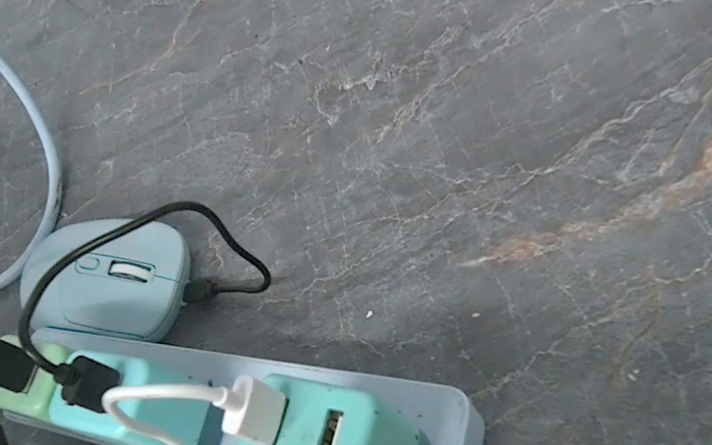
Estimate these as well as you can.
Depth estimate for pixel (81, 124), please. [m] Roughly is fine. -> 0.43 metres.
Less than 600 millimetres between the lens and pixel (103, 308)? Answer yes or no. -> yes
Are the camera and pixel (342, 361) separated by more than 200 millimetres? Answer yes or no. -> yes
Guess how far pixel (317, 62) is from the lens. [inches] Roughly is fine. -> I'd say 14 inches.
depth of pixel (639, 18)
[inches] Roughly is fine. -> Close to 11 inches.
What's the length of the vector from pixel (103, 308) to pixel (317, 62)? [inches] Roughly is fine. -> Around 6 inches.
